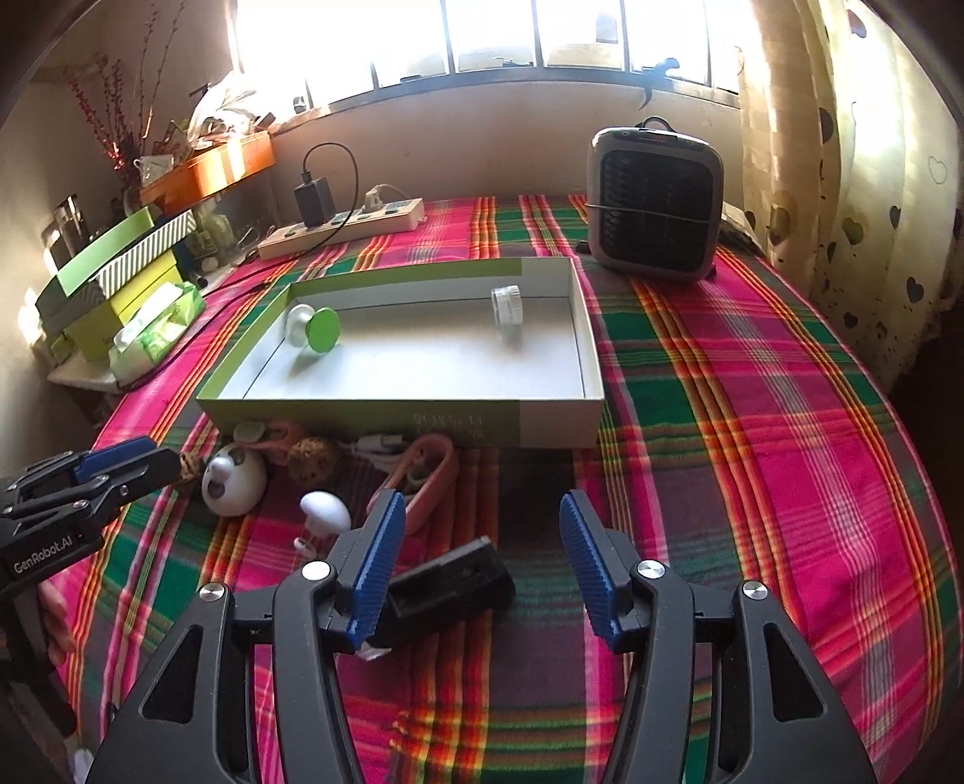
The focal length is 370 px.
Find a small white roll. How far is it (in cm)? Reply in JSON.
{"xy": [505, 305], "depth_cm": 24.0}
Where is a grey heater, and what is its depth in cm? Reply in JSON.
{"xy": [653, 205], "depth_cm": 24.1}
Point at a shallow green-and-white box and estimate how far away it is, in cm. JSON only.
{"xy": [541, 423], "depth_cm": 16.7}
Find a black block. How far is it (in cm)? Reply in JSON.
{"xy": [449, 585], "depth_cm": 12.1}
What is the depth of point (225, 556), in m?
0.152
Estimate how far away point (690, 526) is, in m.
0.143
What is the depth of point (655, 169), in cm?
22.1
